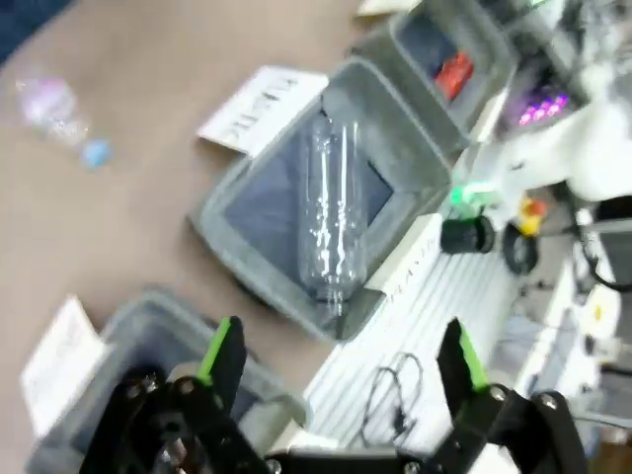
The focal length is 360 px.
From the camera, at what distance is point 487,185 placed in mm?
712

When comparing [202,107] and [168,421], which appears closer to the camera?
[168,421]

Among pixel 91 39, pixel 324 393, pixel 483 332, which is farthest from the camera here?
pixel 483 332

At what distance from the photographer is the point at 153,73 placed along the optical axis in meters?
0.38

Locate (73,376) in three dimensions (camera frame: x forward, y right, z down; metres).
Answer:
(0.263, -0.225, 0.125)

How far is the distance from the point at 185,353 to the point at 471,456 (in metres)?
0.38

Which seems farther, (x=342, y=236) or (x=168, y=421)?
(x=342, y=236)

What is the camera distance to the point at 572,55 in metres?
1.21

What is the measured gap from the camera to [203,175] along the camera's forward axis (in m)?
0.41

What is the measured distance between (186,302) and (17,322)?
215 mm

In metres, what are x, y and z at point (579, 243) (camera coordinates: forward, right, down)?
(0.838, 0.758, 0.003)

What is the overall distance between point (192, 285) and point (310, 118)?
10.40 inches

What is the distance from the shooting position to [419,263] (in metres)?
0.44

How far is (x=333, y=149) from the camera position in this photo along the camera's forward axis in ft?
1.56

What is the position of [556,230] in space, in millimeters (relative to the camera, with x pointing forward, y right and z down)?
(874, 694, -34)

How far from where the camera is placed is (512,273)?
2.860ft

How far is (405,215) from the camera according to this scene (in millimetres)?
500

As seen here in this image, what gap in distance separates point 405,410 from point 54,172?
75.0cm

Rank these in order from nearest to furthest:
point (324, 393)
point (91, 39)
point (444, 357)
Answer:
point (444, 357), point (91, 39), point (324, 393)

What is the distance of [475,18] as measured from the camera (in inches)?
21.10

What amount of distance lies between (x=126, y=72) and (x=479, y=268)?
2.673 ft

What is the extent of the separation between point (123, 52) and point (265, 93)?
198mm

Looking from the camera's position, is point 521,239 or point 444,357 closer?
point 444,357
